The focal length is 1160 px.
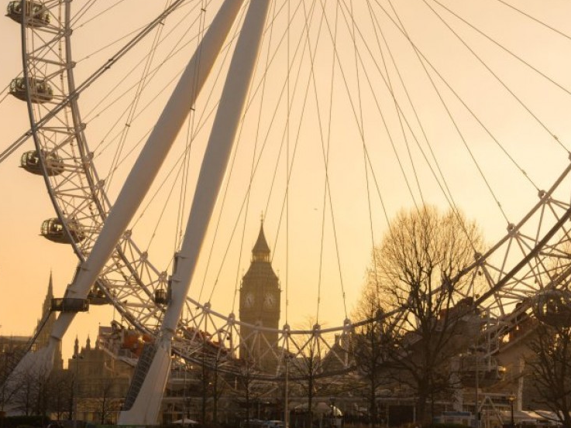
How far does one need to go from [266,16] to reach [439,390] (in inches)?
893

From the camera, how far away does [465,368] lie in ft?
251

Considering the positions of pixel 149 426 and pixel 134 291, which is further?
pixel 134 291

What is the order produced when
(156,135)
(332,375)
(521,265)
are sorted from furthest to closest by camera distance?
(332,375) > (521,265) > (156,135)

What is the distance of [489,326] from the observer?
70321mm

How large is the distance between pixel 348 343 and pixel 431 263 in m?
15.0

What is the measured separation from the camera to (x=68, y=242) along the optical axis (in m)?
74.9

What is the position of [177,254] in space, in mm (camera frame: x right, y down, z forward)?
(-4996, 1856, 53349)

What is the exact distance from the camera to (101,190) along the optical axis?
244 ft

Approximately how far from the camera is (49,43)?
6978 centimetres

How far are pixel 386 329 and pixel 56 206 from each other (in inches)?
869

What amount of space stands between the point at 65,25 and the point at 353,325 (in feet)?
84.4

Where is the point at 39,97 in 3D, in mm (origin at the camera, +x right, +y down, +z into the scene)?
(-14986, -7139, 70530)

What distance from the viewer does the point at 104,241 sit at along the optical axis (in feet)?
197

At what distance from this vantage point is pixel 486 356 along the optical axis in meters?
72.8

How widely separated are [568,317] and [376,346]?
1116 cm

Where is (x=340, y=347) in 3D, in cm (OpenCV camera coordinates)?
(359, 876, 7583)

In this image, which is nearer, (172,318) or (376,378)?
(172,318)

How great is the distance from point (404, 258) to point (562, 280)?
903cm

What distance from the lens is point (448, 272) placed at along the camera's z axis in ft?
220

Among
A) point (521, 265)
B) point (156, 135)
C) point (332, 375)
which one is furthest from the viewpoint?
point (332, 375)

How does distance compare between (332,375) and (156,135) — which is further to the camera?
(332,375)

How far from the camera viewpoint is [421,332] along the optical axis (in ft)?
206
